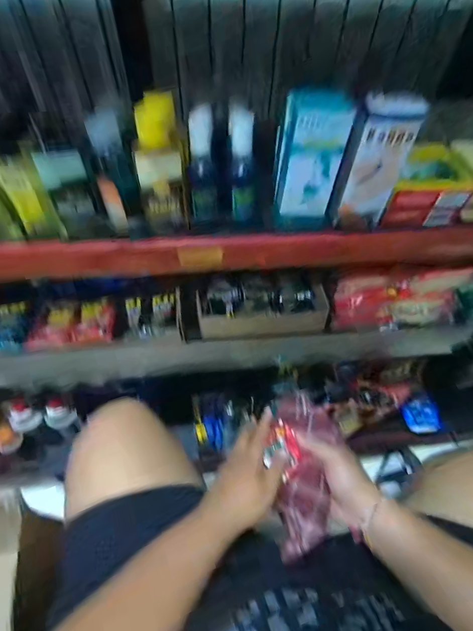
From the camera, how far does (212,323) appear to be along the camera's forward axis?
56.7 centimetres

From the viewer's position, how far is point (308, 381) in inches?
30.11

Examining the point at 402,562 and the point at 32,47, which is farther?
the point at 32,47

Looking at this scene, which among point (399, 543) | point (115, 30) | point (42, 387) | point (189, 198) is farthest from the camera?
point (42, 387)

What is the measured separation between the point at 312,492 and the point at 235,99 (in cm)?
45.3

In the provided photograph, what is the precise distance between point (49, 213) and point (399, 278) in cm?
49.6

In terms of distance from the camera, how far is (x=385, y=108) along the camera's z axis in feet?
0.95

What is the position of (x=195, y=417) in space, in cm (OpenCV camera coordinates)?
(-10.4, 25.5, 83.9)

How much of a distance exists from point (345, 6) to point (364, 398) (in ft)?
2.30

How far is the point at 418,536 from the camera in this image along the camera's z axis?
37.4cm

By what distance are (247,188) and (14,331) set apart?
1.587ft

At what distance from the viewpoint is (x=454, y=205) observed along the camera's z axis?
0.38 meters

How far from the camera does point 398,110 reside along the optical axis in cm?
29.0

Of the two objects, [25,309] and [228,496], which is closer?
[228,496]

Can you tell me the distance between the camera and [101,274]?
17.82 inches

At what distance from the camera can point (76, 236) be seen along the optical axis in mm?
360

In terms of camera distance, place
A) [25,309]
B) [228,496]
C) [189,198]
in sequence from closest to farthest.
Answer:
[189,198], [228,496], [25,309]

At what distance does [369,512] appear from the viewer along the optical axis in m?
0.40

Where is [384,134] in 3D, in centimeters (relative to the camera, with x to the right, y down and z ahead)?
(13.4, -16.5, 30.4)

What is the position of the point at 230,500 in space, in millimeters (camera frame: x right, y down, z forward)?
(-8, 243, 440)

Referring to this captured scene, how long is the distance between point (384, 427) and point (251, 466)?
544 mm

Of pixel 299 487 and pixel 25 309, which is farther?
pixel 25 309

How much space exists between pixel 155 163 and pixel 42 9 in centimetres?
37.2
